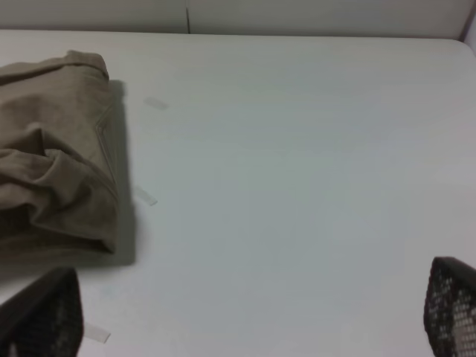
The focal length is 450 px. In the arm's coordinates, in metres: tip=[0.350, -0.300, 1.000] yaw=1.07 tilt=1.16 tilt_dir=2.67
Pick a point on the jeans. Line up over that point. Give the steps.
Jeans: at (56, 172)
Going straight down, the gripper lands: below the picture
Offset right in the picture ~ -0.150 m
Offset up in the picture ~ 0.199 m
Picture right, in the arm's axes = (cos(yaw), sin(yaw)) = (cos(1.07), sin(1.07)) = (0.480, 0.877)
Picture up, in the arm's axes = (-sin(yaw), cos(yaw)) = (-0.877, 0.480)
Move = offset right * picture right + offset up * picture up = -0.150 * (0.480, 0.877) + 0.199 * (-0.877, 0.480) = (-0.247, -0.036) m
New position = tip + move = (0.350, -0.300) + (-0.247, -0.036) = (0.103, -0.336) m
Distance to move = sqrt((-0.247)**2 + (-0.036)**2) = 0.250 m
Lined up before the move (within 0.02 m)? 0.250 >= 0.02, so no
